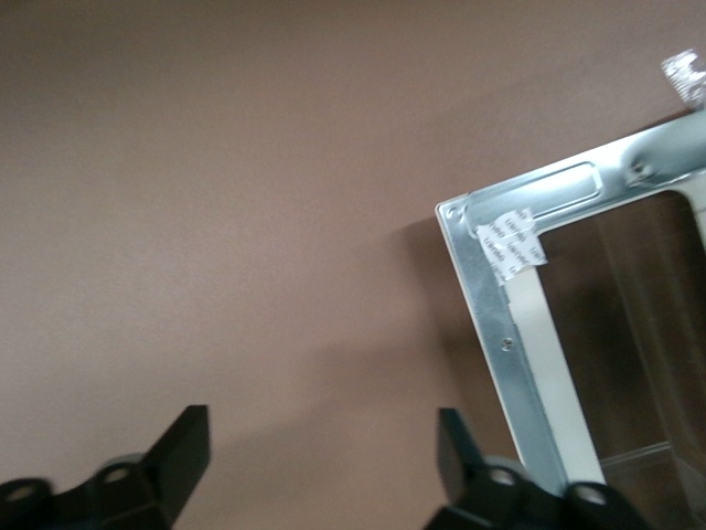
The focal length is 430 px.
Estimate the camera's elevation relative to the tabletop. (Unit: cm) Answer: Around 27 cm.
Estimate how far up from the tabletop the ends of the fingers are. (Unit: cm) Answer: Around 12 cm.
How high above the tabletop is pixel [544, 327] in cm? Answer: Around 4 cm.
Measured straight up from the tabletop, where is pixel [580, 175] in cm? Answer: Around 4 cm.
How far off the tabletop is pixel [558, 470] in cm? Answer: Around 5 cm.
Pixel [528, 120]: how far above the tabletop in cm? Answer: Around 0 cm.
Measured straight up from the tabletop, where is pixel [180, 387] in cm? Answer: Around 0 cm.
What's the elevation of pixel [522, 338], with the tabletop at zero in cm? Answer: Around 4 cm.
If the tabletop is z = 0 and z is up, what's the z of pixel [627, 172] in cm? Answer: Around 4 cm.
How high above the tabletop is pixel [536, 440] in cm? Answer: Around 5 cm.
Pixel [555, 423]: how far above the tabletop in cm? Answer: Around 4 cm.
